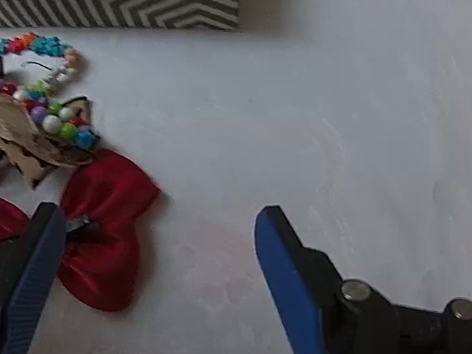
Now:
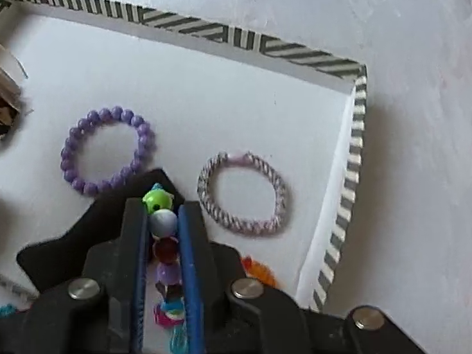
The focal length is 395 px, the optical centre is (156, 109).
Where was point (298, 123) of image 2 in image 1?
out of view
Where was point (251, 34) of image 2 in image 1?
out of view
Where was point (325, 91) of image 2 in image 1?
out of view
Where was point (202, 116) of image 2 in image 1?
out of view
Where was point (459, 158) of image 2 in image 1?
out of view
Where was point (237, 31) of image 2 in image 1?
out of view
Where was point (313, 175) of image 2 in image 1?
out of view
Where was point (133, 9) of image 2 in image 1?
out of view
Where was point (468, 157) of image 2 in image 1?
out of view
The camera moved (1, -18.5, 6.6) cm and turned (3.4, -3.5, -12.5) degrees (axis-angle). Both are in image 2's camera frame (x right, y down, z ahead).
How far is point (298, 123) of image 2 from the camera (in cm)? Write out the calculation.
Match in image 1: out of view, so can't triangulate
Depth by eye ≈ 27.7 cm
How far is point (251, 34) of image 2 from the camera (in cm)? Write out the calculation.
Match in image 1: out of view, so can't triangulate
Depth by eye ≈ 28.5 cm
